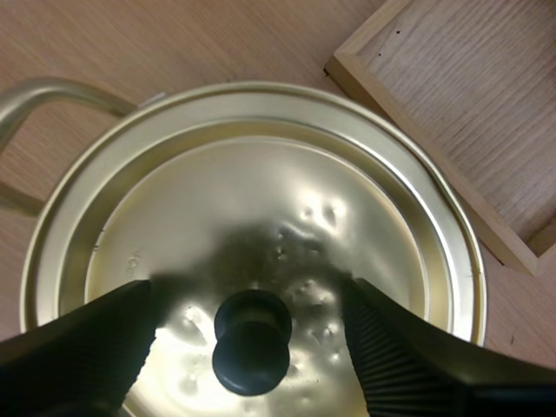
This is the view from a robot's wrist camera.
(1) In the displayed image, does the black knob lie down or up relative to the lid?
Solution: Down
(2) Assess: is the black knob too wide for a finger spread of 10 mm? Write 1 for yes and 0 for no.
Solution: 1
